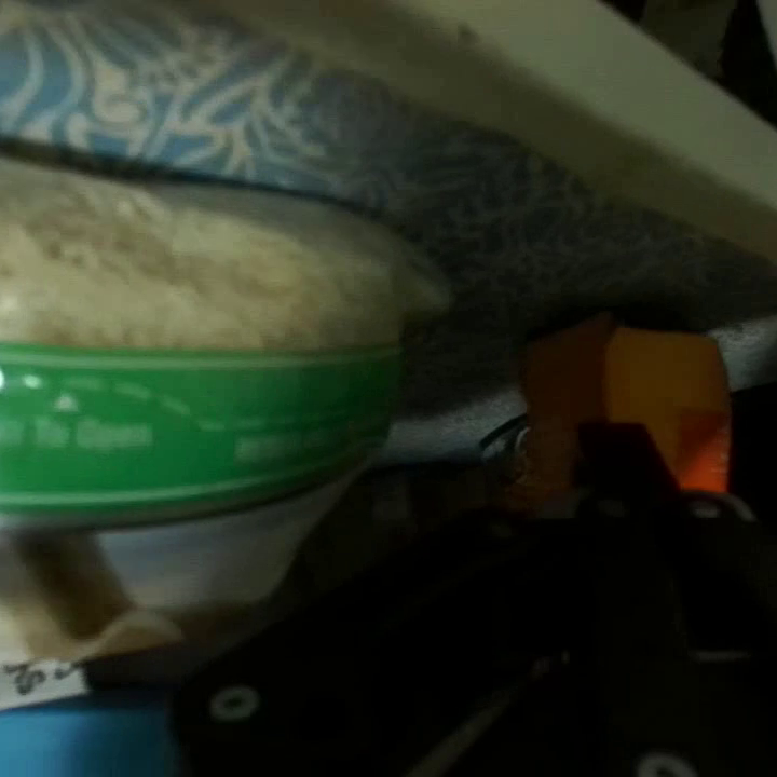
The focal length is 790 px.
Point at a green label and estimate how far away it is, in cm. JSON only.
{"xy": [80, 421], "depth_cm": 8.4}
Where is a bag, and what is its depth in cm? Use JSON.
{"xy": [668, 377], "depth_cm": 17.7}
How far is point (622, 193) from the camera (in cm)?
13.2
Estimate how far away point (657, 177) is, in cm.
12.9
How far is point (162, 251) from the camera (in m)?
0.09
